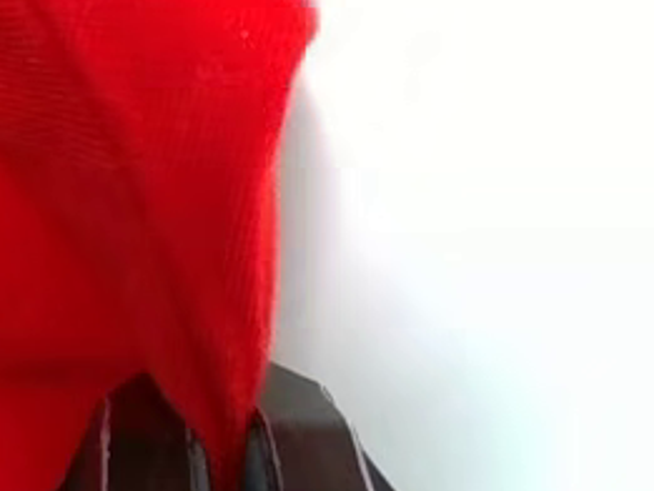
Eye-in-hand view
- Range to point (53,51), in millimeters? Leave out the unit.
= 70
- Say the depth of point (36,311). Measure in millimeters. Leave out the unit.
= 93
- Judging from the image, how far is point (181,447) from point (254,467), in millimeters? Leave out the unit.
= 6
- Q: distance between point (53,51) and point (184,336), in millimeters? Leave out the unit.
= 23
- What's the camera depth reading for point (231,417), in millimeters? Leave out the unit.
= 74
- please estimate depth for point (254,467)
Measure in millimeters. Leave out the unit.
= 72
